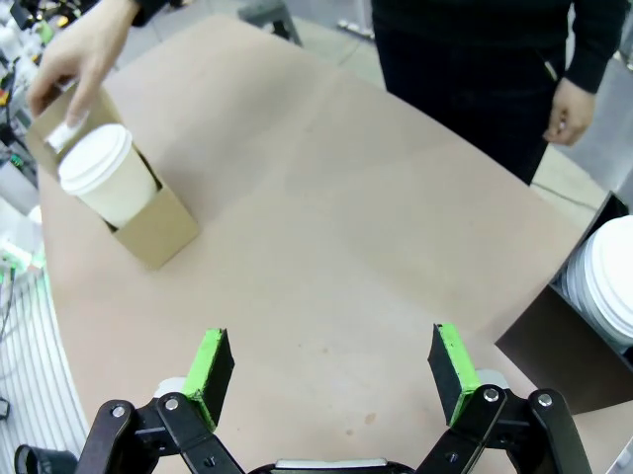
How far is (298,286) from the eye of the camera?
38.1cm

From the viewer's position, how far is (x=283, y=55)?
0.630 m

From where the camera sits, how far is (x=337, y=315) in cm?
35.6

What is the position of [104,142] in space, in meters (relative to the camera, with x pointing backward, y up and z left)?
(-0.308, 0.103, 0.212)

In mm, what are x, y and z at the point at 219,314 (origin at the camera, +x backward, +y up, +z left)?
(-382, -76, 107)

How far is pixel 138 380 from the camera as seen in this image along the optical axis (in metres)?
0.358

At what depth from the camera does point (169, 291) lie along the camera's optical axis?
0.409 metres

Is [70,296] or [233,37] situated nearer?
[70,296]

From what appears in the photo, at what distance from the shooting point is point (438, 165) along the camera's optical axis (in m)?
0.427

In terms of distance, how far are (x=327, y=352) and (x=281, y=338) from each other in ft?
0.164

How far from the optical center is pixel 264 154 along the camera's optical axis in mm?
493

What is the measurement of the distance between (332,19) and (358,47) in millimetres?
487

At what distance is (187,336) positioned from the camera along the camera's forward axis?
375mm

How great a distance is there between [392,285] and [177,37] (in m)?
0.876

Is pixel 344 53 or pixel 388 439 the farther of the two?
pixel 344 53

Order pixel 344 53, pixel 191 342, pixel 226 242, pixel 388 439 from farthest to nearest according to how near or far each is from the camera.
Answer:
pixel 344 53
pixel 226 242
pixel 191 342
pixel 388 439

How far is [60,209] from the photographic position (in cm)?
54.4

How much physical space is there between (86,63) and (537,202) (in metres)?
0.509

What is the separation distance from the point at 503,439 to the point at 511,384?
0.807ft

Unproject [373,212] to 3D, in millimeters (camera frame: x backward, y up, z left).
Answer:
(-410, 37, -65)

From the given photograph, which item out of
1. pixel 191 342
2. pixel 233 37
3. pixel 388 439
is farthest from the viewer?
pixel 233 37

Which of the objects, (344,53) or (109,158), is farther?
(344,53)

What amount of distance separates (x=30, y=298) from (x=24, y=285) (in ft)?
0.163
